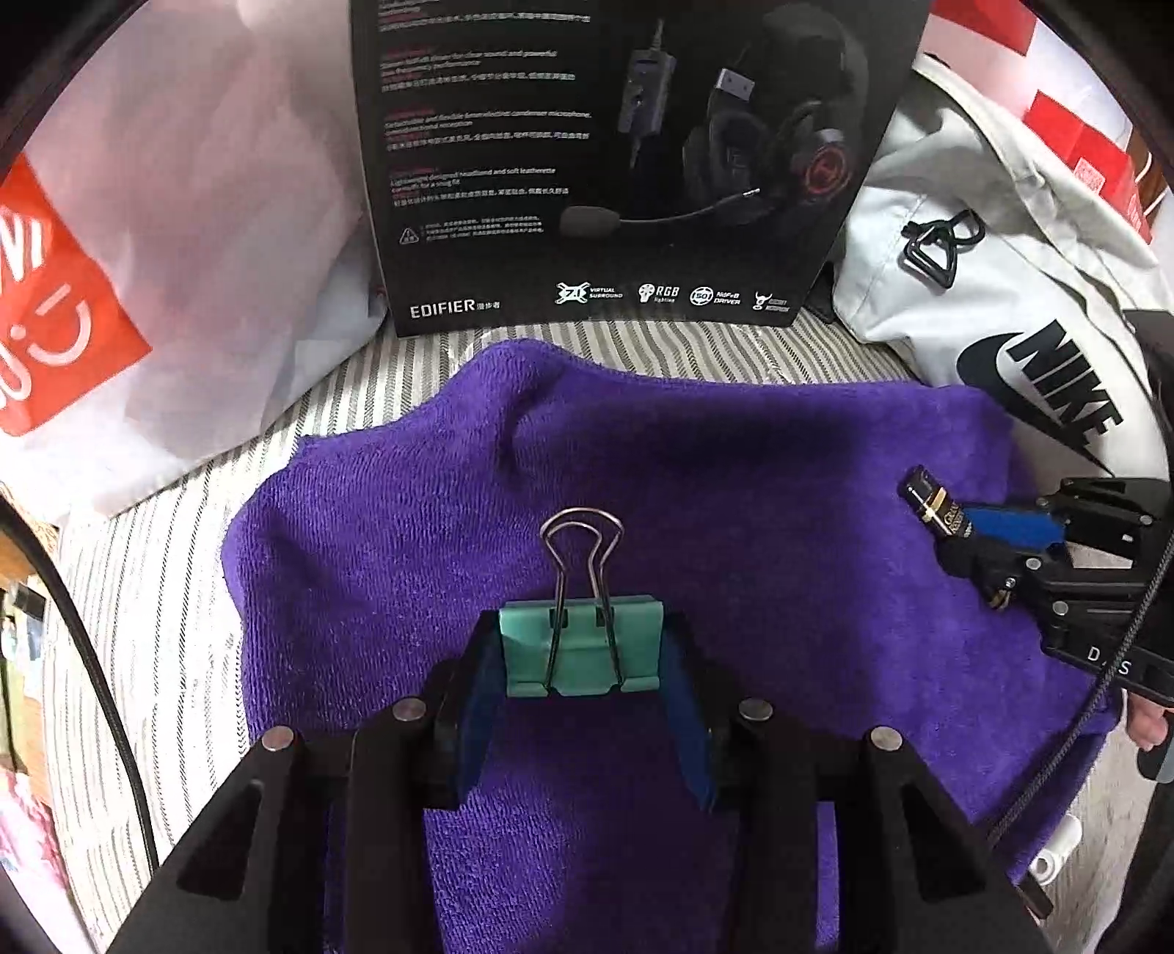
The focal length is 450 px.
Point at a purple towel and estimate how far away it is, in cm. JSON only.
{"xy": [760, 508], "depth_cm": 15.3}
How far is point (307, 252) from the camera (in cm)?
11.8
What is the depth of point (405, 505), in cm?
11.3
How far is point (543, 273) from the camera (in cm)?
17.1
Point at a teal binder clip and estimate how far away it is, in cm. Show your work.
Position in the image: (572, 647)
Endpoints: (506, 604), (654, 599)
Apparent size = sqrt((654 - 506)^2 + (604 - 599)^2) = 148 px
Physical size: about 3.8 cm
Distance from the camera = focal length * physical size / apparent size = 450 * 3.8 / 148 = 11.6 cm
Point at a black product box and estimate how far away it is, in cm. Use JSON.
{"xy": [560, 160], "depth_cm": 12.5}
